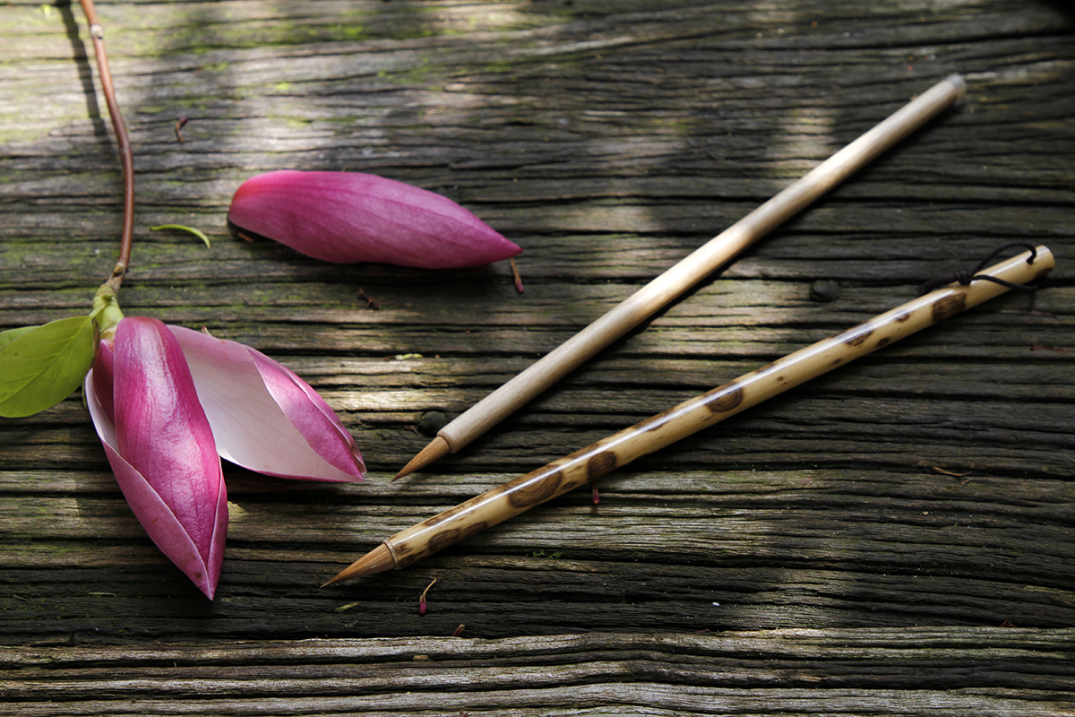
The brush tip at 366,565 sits 197 mm from the camera.
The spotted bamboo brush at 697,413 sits 223 mm from the camera.
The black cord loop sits 245 mm from the camera.
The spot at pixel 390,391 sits 237 mm from the camera.
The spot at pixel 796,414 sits 235 mm from the camera.
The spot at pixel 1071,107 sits 293 mm from the camera.
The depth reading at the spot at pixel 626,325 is 238 mm.
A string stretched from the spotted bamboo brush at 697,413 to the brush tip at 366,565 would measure 106 mm.
